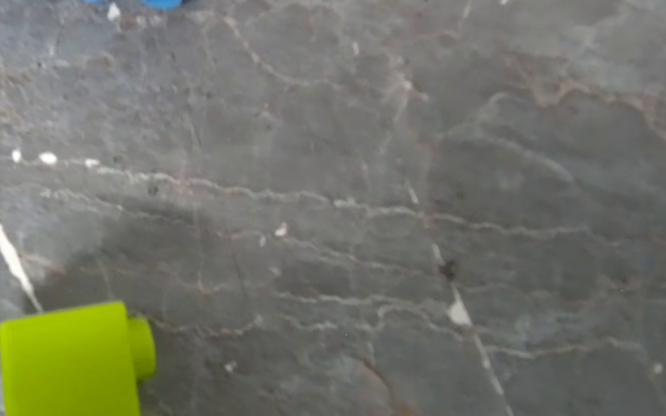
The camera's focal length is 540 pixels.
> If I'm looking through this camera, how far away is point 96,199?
10.7 cm
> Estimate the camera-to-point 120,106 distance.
11.0 cm
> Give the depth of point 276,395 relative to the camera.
11.2 cm
